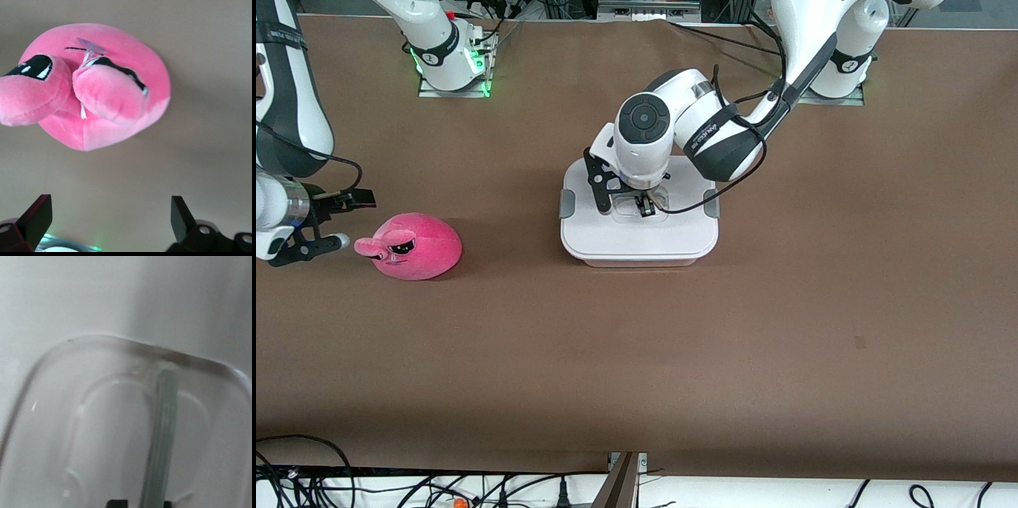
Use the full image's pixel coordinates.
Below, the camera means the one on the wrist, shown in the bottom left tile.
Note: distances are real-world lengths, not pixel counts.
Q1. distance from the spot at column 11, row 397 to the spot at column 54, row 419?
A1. About 1.9 cm, straight-line.

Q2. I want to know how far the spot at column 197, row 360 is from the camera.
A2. I'd say 18.6 cm.

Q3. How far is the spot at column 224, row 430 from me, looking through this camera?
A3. Approximately 19.0 cm.

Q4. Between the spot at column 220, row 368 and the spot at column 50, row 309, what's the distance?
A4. Straight line: 7.3 cm.

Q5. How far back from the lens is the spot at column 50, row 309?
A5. I'd estimate 17.7 cm.

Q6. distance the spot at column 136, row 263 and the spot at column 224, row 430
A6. Just about 7.9 cm.

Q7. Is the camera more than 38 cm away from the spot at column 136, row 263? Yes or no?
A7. no

